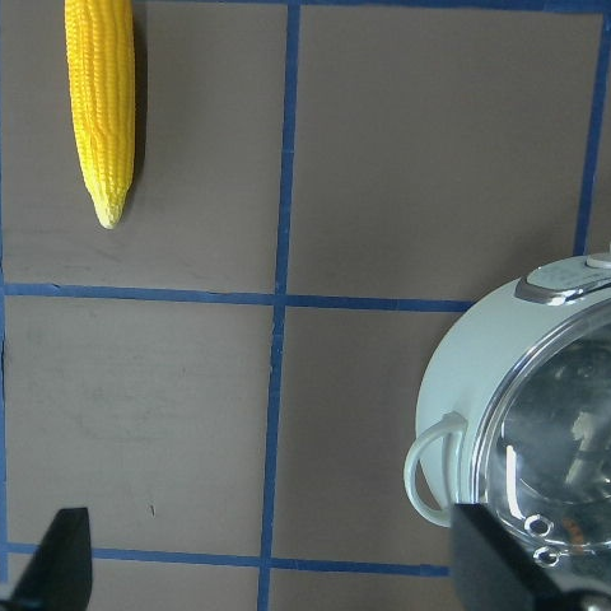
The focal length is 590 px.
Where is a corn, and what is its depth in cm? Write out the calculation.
Location: (98, 24)
Endpoints: (73, 115), (134, 112)
Size in pixels = √((134 − 73)² + (115 − 112)²) = 61 px
Actual size ≈ 4.6 cm
Depth = focal length × actual size ÷ size in pixels = 590 × 4.6 ÷ 61 = 44.5 cm
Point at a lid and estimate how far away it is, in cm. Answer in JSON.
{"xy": [549, 471], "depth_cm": 43.8}
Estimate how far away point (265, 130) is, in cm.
47.8
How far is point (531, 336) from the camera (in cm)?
37.6
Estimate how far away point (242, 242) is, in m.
0.492
